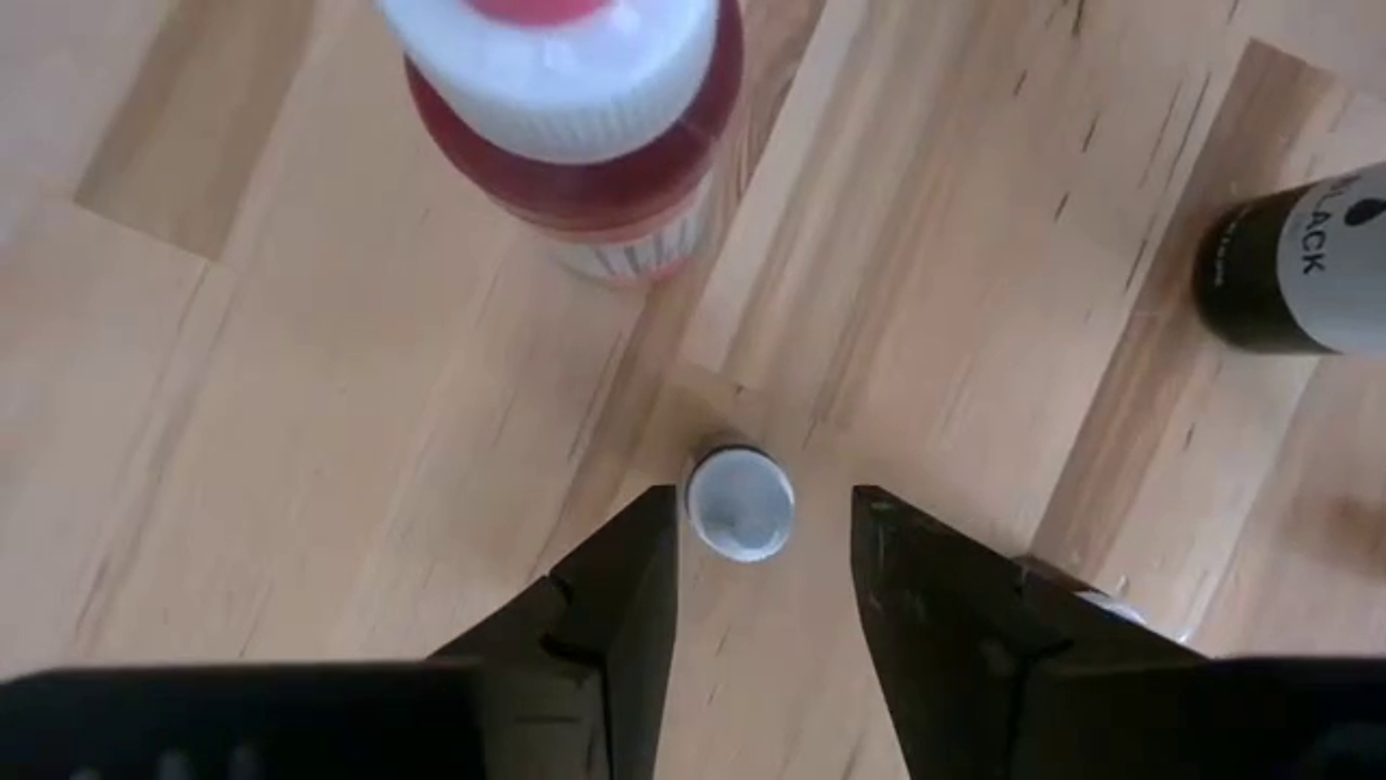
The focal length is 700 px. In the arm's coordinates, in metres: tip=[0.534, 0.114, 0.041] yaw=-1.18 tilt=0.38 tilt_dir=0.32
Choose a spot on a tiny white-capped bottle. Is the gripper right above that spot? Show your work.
Tiny white-capped bottle: pixel (739, 503)
Spot straight below the gripper: (768, 510)
Gap right in the picture ~ -0.005 m
Gap up in the picture ~ 0.001 m
Picture right, in the arm's axes = (cos(yaw), sin(yaw)) = (cos(-1.18), sin(-1.18)) = (0.381, -0.925)
Picture up, in the arm's axes = (-sin(yaw), cos(yaw)) = (0.925, 0.381)
Move = gap right * picture right + gap up * picture up = -0.005 * (0.381, -0.925) + 0.001 * (0.925, 0.381) = (-0.001, 0.005) m
Goal = tip + move = (0.534, 0.114) + (-0.001, 0.005) = (0.533, 0.119) m
Distance to move = sqrt((-0.001)**2 + 0.005**2) = 0.005 m
Lined up (within 0.02 m)? 0.005 < 0.02, so yes
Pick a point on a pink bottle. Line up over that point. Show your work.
Pink bottle: pixel (577, 109)
Spot straight below the gripper: (768, 510)
Gap right in the picture ~ -0.023 m
Gap up in the picture ~ 0.042 m
Picture right, in the arm's axes = (cos(yaw), sin(yaw)) = (cos(-1.18), sin(-1.18)) = (0.381, -0.925)
Picture up, in the arm's axes = (-sin(yaw), cos(yaw)) = (0.925, 0.381)
Move = gap right * picture right + gap up * picture up = -0.023 * (0.381, -0.925) + 0.042 * (0.925, 0.381) = (0.030, 0.037) m
Goal = tip + move = (0.534, 0.114) + (0.030, 0.037) = (0.564, 0.151) m
Distance to move = sqrt(0.030**2 + 0.037**2) = 0.048 m
Lined up before the move (within 0.02 m)? 0.048 >= 0.02, so no
